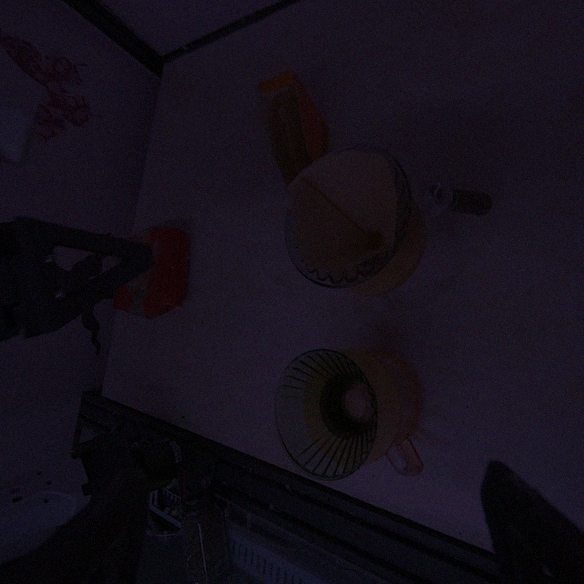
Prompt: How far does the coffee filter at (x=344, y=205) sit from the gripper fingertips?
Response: ~24.2 centimeters.

